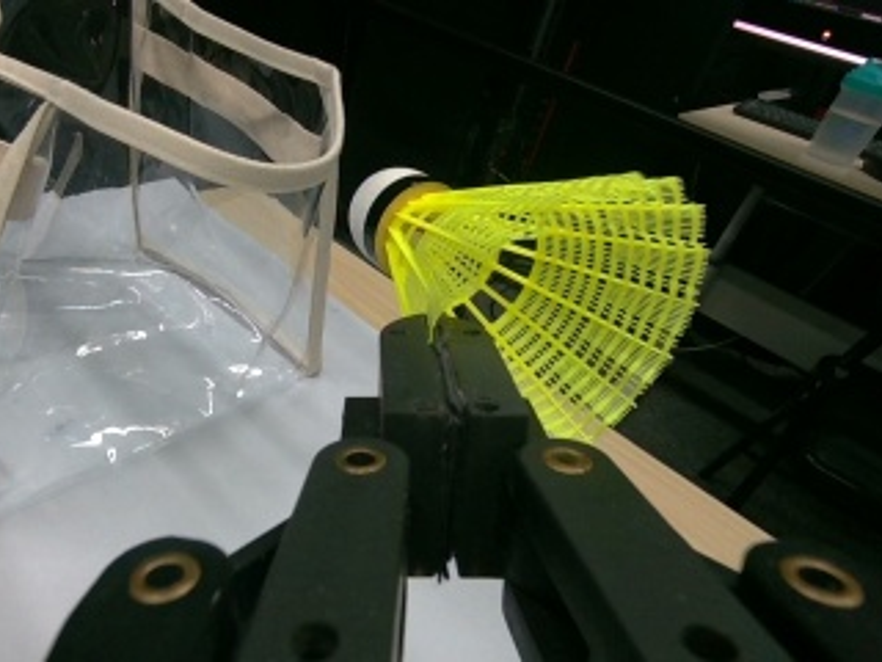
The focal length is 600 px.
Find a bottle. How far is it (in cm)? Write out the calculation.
Location: (850, 117)
Opposite edges: (837, 94), (881, 127)
Size in the image = √((881 − 837)² + (127 − 94)²) = 55 px
Real size ≈ 8.0 cm
Distance from the camera = focal length × real size ÷ size in the image = 600 × 8.0 ÷ 55 = 87.3 cm
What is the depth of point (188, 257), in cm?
50.1
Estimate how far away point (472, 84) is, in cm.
162.9
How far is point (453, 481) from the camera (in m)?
0.080
